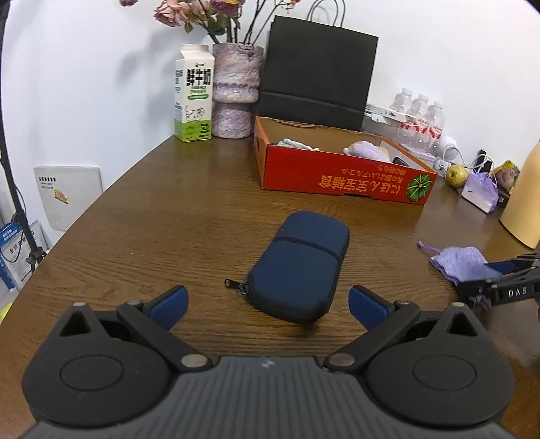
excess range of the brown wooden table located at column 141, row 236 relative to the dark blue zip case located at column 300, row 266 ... 4.8 centimeters
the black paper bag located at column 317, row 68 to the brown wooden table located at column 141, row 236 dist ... 51.1 centimeters
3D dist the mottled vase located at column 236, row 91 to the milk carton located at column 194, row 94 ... 9.6 centimeters
